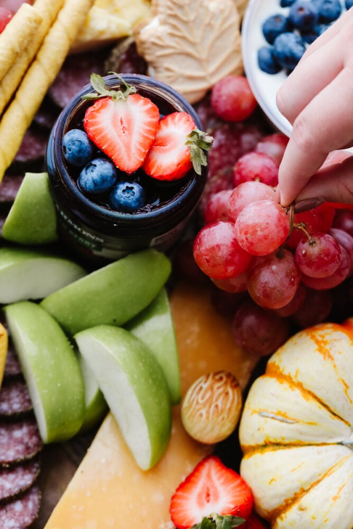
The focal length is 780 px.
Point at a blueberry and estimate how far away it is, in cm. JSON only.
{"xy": [97, 176], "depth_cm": 30.2}
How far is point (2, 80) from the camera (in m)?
0.340
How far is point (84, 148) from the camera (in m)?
0.305
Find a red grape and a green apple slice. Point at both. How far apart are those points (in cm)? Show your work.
Red grape: pixel (219, 251), depth ~ 31.0 cm
Green apple slice: pixel (130, 389), depth ~ 33.1 cm
Gap in the image plane ~ 6.8 cm
Depth gap = 33.1 - 31.0 = 2.1 cm
Total distance = sqrt(gap in the image plane**2 + depth gap**2) = sqrt(6.8**2 + 2.1**2) = 7.1 cm
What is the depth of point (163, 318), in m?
0.357
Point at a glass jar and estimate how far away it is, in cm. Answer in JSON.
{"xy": [102, 220], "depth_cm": 31.0}
